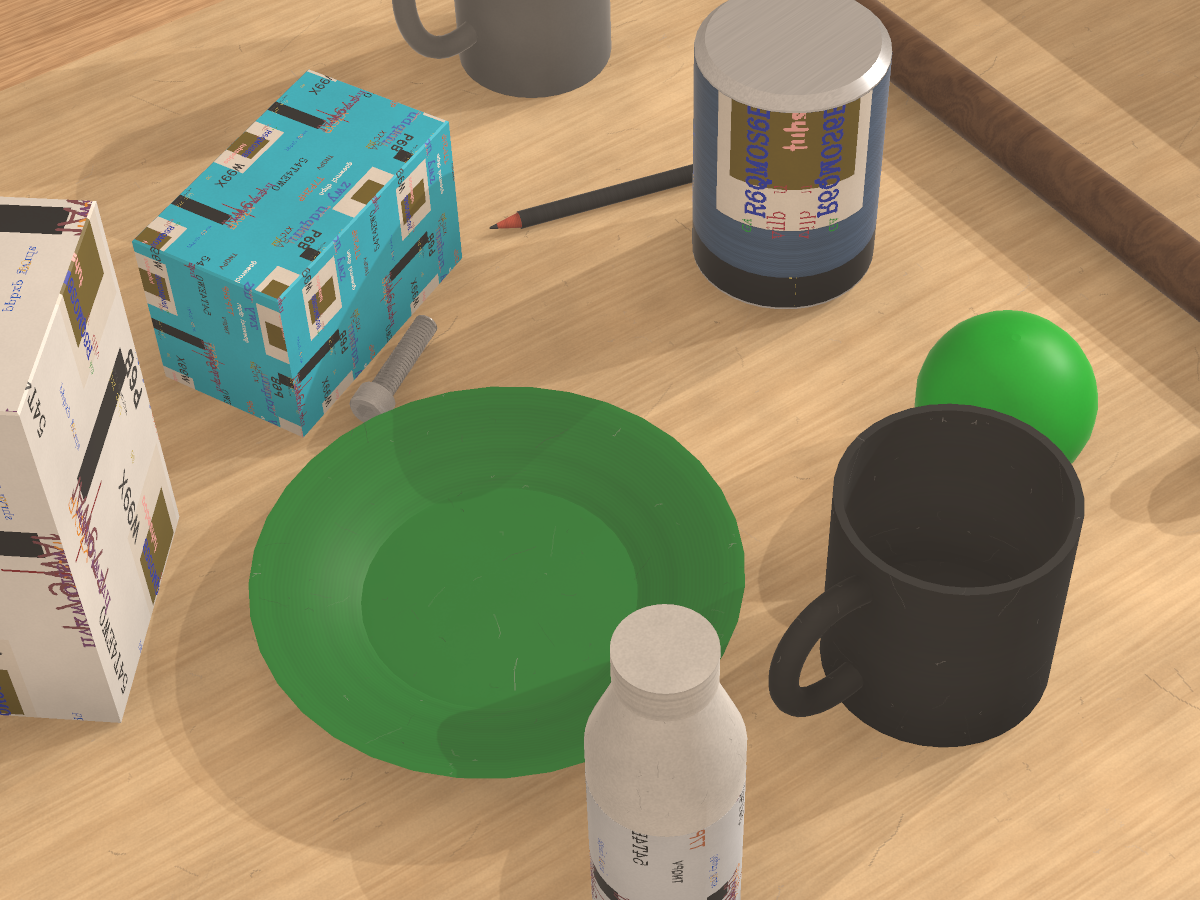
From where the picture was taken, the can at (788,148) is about 81.7 cm away.
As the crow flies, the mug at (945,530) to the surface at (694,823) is 19.9 cm.
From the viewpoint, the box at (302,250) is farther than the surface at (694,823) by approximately 18.3 cm.
